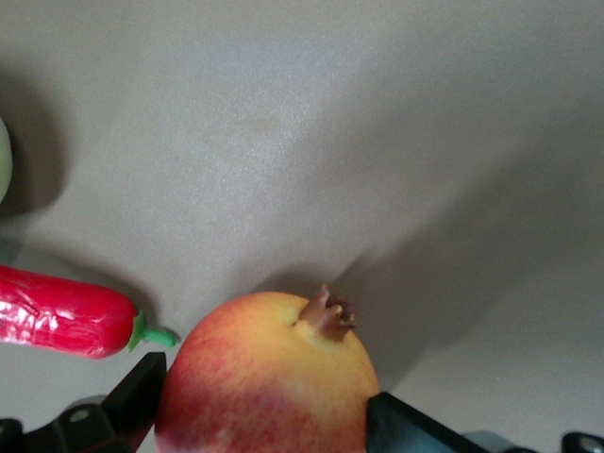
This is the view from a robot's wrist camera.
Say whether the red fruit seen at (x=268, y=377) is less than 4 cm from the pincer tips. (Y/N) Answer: N
